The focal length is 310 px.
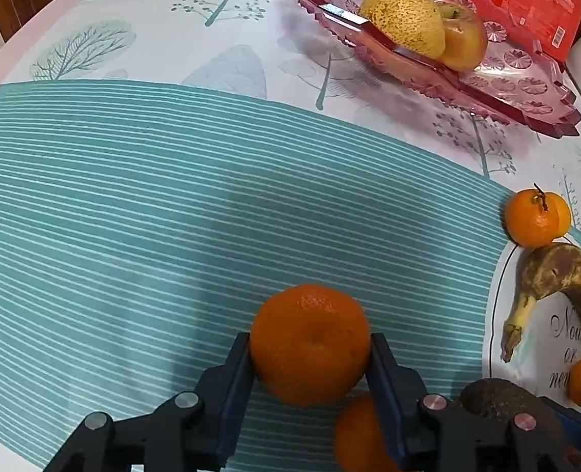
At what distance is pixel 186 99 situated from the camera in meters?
0.169

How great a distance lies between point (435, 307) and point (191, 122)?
16.7 cm

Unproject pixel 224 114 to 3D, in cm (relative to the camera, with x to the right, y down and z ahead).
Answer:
(-3.8, -7.1, 16.9)

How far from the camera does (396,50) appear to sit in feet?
0.382

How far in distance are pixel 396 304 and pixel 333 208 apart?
5.8cm

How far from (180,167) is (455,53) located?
0.225 metres

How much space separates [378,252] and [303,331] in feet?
0.238

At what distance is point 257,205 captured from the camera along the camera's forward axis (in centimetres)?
15.2

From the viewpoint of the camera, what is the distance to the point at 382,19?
154 millimetres

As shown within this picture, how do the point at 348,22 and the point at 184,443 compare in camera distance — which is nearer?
the point at 184,443

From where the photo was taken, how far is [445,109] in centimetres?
20.9

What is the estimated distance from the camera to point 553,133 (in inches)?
4.77

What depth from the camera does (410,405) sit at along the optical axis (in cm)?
7.1

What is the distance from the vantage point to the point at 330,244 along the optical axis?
15.1 centimetres

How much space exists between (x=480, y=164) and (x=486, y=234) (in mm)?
58

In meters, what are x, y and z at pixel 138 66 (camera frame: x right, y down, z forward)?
(-0.105, -0.118, 0.175)

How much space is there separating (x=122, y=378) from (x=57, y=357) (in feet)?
0.120

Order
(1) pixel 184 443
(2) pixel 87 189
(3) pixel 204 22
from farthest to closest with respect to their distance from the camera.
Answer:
(3) pixel 204 22
(2) pixel 87 189
(1) pixel 184 443

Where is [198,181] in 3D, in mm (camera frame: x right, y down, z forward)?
(-46, -28, 151)

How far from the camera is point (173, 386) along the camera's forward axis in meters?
0.116

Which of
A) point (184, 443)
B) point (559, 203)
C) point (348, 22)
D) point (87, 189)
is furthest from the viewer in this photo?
point (559, 203)

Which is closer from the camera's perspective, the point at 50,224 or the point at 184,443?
the point at 184,443

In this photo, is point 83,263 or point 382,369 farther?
point 83,263
